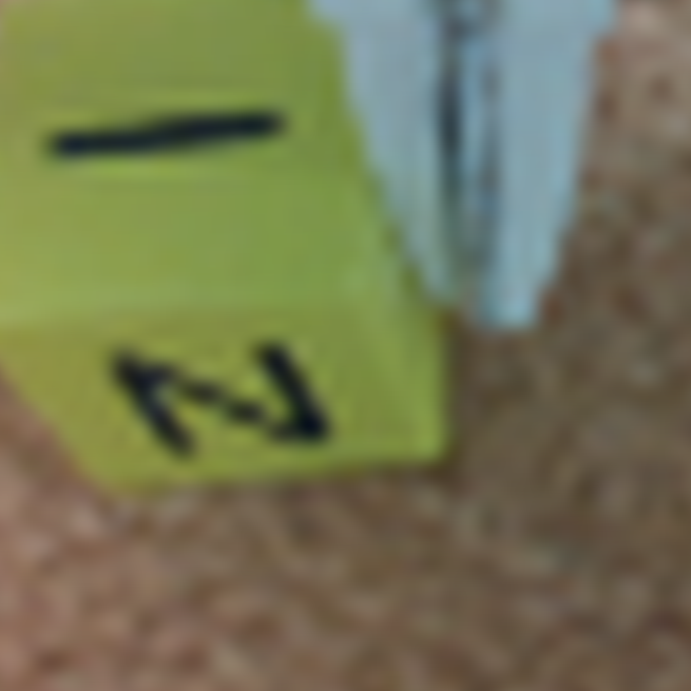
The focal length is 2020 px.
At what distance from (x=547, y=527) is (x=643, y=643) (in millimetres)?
14

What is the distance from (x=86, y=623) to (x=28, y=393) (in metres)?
0.074

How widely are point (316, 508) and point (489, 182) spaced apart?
61mm

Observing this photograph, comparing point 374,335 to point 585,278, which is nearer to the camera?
point 585,278

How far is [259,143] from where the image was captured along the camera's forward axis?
0.805 ft

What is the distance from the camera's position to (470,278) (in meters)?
0.254

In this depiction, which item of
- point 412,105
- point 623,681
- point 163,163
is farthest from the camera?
point 163,163

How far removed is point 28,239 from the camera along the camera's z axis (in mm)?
246

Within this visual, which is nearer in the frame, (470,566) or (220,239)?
(470,566)

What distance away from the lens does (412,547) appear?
0.626ft

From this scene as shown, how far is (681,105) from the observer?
206 millimetres

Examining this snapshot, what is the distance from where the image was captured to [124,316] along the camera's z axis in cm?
24.3

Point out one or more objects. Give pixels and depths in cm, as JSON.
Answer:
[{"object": "yellow block", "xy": [201, 239], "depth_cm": 24.3}]

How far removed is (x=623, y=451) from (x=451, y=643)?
0.96 inches

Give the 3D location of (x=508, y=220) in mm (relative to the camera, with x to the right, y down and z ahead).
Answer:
(19, -15, 239)

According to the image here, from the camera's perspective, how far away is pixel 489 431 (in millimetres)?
194

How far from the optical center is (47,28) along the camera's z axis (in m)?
0.257

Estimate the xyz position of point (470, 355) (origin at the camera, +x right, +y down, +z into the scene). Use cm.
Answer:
(1.2, 0.1, 19.8)
